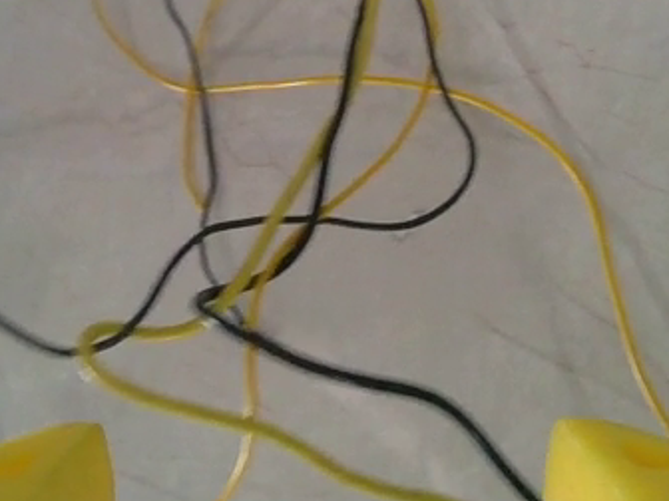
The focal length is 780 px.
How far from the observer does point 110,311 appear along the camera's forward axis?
272 mm

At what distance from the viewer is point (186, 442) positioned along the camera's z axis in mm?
254

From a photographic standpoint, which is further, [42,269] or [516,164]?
[42,269]

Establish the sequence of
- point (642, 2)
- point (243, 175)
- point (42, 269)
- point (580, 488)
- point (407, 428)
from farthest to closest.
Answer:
point (42, 269)
point (243, 175)
point (407, 428)
point (642, 2)
point (580, 488)

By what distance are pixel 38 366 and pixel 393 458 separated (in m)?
0.144

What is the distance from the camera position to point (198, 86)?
0.255 metres

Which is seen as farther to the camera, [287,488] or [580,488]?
[287,488]

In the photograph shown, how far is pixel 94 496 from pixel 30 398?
22.1cm

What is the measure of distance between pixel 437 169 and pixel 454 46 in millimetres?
34

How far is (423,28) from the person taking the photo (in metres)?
0.214

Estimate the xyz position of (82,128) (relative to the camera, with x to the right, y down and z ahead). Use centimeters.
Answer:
(-9.3, -4.5, 28.2)

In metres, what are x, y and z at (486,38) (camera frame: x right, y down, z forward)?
(0.041, -0.057, 0.206)

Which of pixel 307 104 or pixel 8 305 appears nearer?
pixel 307 104

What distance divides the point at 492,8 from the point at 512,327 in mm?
84

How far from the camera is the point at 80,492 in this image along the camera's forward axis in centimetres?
8.4

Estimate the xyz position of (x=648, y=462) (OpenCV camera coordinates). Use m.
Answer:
(0.031, 0.021, 0.081)

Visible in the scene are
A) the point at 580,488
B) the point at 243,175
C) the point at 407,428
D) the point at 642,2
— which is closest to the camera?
the point at 580,488

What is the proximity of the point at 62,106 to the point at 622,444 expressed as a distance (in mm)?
253

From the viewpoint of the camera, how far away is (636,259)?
0.188 meters

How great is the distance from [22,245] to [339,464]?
152 millimetres

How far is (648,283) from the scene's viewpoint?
18.6 centimetres

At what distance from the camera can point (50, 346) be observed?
28.7cm

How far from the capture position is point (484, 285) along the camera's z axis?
206 mm
